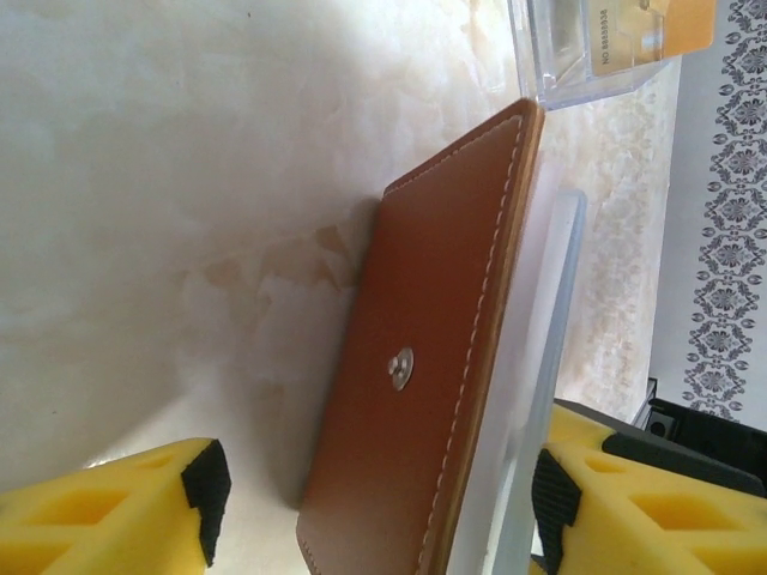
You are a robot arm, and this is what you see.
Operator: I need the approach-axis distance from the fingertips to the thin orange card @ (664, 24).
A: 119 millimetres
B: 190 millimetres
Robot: B: 190 millimetres
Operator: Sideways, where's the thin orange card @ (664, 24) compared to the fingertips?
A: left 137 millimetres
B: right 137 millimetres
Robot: B: right 137 millimetres
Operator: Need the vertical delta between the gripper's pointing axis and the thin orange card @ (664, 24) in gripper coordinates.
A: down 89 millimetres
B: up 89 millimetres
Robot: B: up 89 millimetres
